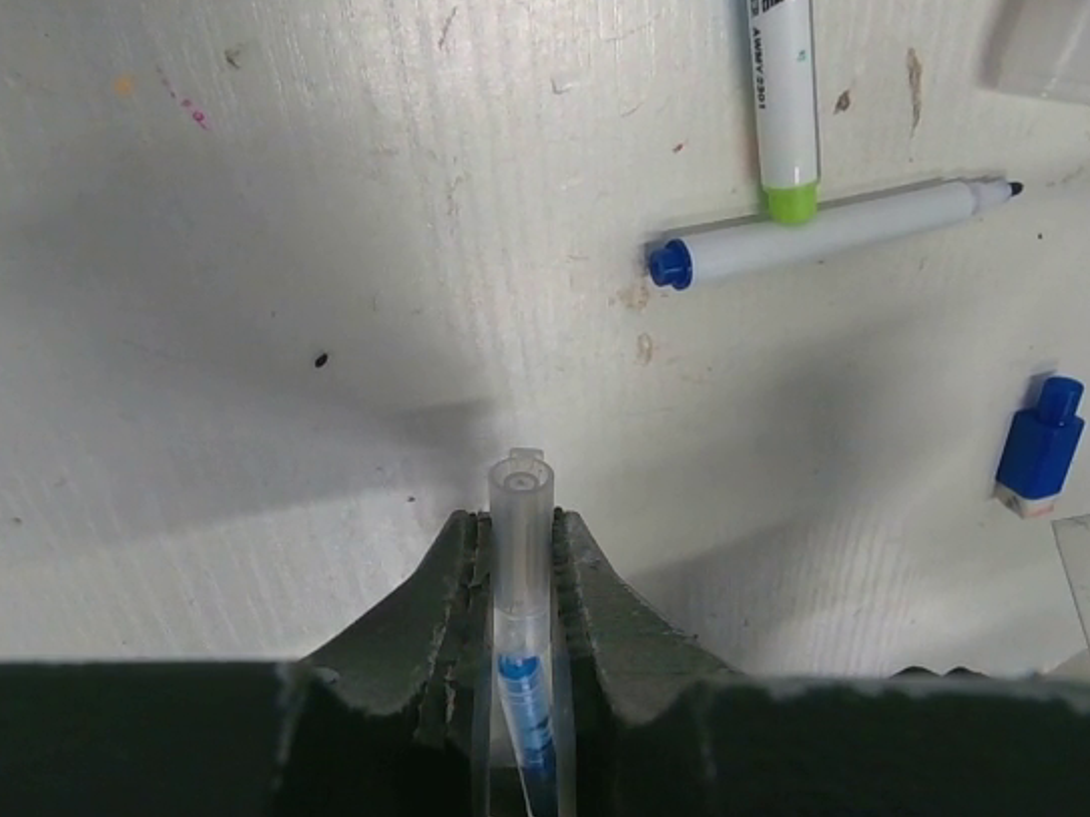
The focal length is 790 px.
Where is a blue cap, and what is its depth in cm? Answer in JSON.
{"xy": [1042, 438], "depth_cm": 20.8}
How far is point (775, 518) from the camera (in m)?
0.203
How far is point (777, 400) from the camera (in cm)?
18.3
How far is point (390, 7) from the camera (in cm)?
11.9
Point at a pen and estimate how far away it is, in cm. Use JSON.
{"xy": [739, 247], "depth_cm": 15.0}
